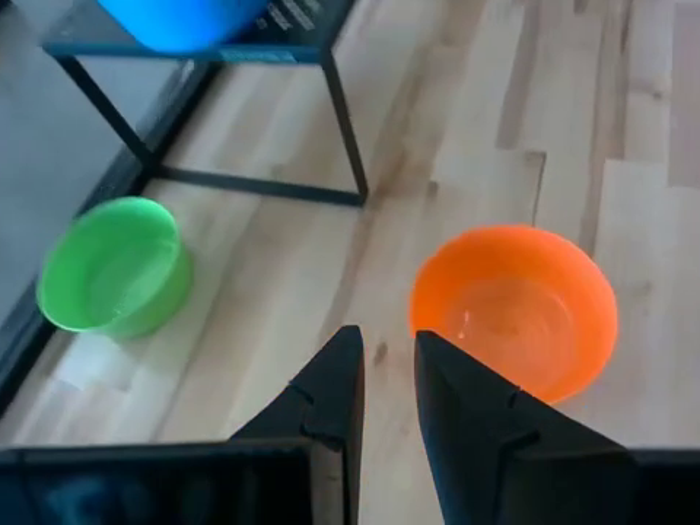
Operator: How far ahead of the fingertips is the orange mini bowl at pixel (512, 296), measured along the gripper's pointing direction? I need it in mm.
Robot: 206
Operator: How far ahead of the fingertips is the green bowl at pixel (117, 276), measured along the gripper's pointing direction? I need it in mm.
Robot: 285
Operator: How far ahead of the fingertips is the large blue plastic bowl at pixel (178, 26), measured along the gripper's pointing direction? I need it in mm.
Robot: 196
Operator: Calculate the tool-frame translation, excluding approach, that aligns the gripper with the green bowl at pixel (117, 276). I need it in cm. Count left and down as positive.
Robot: [21.3, 9.2]
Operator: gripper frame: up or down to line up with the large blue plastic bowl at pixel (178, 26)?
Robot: up
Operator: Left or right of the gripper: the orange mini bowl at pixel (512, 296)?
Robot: right
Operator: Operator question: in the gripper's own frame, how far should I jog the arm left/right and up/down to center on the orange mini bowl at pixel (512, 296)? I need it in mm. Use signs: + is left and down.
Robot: [-103, 77]
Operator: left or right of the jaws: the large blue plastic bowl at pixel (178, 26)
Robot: left
